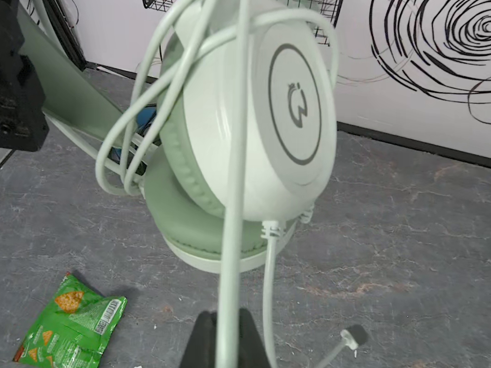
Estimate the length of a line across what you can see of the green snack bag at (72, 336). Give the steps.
Physical span ≈ 11.7 cm
Edges: (36, 320), (104, 350)
Span in pixels = √((104 − 36)² + (350 − 320)²) = 74 px
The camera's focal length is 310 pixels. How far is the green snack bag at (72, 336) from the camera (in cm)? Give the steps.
Depth = focal length × physical span / span in pixels = 310 × 11.7 / 74 = 49.0 cm
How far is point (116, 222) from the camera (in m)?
0.597
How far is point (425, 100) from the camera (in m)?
0.597
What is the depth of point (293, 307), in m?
0.492
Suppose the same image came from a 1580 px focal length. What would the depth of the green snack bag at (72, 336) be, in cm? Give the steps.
Depth = focal length × physical span / span in pixels = 1580 × 11.7 / 74 = 249.8 cm
